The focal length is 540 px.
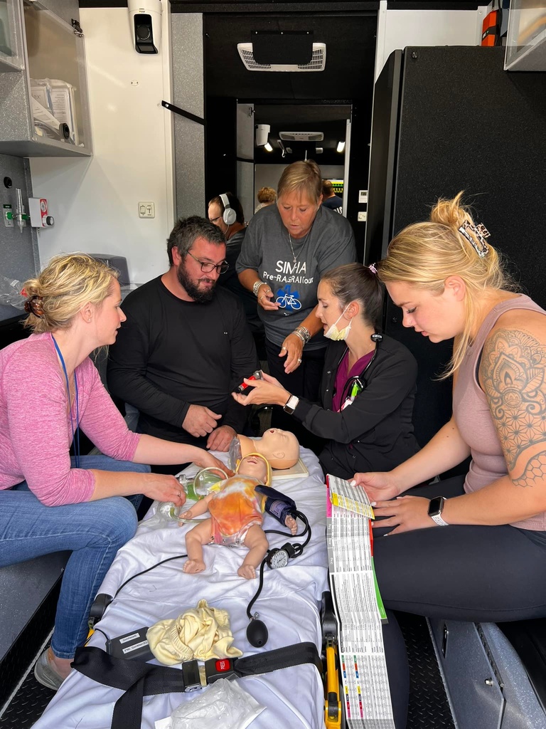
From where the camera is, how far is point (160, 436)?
2352 millimetres

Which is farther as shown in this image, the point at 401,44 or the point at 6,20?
the point at 401,44

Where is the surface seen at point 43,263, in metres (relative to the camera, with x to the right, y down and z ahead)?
(-1.53, -0.67, 3.61)

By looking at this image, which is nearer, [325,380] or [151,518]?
[151,518]

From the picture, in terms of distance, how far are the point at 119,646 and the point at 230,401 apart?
147 centimetres

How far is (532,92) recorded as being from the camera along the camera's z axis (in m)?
2.27

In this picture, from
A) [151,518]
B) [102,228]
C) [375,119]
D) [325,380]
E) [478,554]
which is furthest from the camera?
[102,228]

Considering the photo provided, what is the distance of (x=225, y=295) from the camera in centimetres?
253

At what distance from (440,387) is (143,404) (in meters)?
1.38

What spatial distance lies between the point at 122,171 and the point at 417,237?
106 inches

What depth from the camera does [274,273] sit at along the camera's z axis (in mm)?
2758

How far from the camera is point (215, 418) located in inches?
91.5

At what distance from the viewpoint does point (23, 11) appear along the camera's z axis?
8.75 feet

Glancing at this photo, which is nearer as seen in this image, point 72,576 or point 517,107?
point 72,576

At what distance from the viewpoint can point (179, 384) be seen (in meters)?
2.39

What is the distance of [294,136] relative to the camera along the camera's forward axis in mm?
7355

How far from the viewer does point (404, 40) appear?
126 inches

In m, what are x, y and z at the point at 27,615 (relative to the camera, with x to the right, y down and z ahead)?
(-0.77, 0.79, 1.70)

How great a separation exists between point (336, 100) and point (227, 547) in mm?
5017

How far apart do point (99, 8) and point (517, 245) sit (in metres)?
2.86

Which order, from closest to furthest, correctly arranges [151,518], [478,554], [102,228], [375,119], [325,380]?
[478,554] < [151,518] < [325,380] < [375,119] < [102,228]

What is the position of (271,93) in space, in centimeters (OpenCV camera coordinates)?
(-2, -259, 520)

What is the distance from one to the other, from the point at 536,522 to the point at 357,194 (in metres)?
4.73
